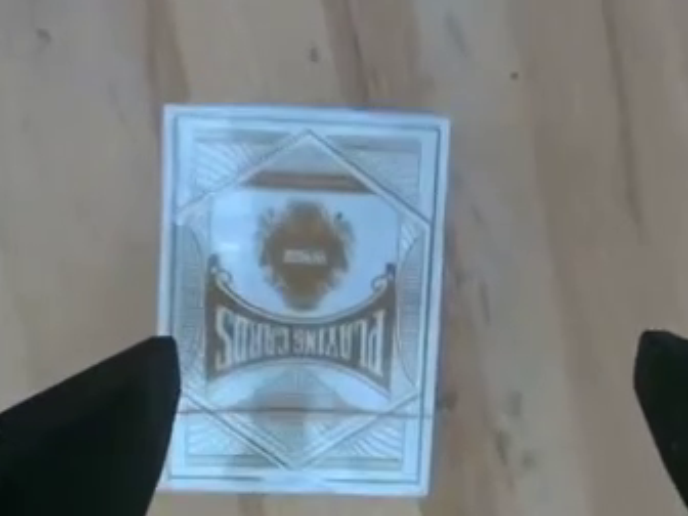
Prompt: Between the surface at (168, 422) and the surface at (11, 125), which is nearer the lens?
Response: the surface at (168, 422)

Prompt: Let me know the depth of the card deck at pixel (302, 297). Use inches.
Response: 6.1 inches

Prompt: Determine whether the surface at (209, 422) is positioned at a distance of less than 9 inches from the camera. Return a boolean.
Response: true

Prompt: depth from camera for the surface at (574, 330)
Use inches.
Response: 7.0 inches

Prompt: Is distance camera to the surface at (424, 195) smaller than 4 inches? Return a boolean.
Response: false

